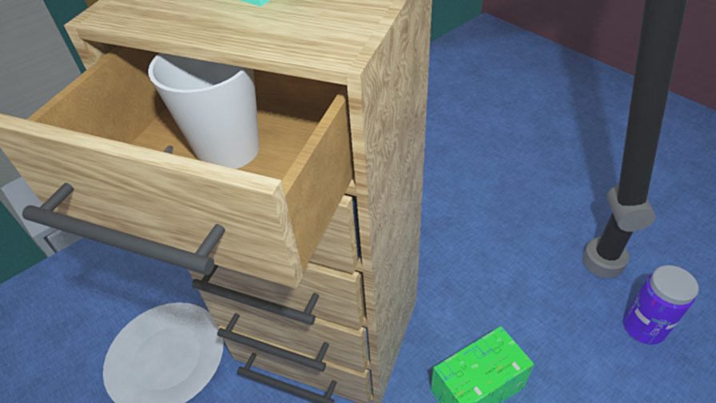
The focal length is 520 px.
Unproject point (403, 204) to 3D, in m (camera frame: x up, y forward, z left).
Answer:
(-0.003, 0.598, -0.052)

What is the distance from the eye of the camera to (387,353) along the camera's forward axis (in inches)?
29.03

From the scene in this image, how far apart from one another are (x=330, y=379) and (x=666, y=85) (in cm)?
58.1

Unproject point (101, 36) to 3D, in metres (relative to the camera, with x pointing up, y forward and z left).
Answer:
(0.133, 0.420, 0.206)

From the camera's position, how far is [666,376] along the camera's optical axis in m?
0.79

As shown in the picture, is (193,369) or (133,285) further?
(133,285)

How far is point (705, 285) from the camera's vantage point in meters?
0.89

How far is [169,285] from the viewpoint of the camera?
949mm

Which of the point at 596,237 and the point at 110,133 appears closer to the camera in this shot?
the point at 110,133

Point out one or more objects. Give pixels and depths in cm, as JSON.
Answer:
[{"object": "plate", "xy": [163, 356], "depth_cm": 85.1}, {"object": "box", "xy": [483, 371], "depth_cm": 72.3}, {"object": "jar", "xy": [660, 304], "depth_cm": 74.6}, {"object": "cup", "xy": [211, 109], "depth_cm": 40.1}]

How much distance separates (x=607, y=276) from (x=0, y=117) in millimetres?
885

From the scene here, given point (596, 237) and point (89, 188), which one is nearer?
point (89, 188)

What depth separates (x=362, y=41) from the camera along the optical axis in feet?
1.26

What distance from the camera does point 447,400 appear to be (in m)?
0.74

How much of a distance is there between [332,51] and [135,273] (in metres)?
0.75

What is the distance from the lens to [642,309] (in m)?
0.78

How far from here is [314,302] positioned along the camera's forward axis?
1.868 feet

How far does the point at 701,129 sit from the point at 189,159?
1199mm
